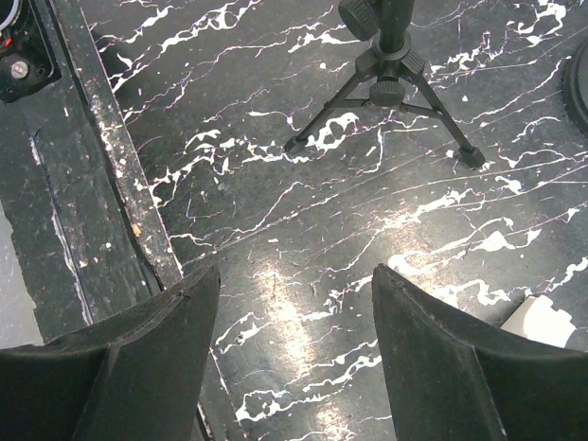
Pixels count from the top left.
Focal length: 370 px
point column 142, row 357 z-depth = 8 cm
direct distance point column 518, row 264–the tripod at column 383, row 87 = 18 cm
the tripod at column 383, row 87 camera depth = 24 cm
lens-to-point column 583, row 173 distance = 29 cm
point column 315, row 12 depth (from camera) = 34 cm
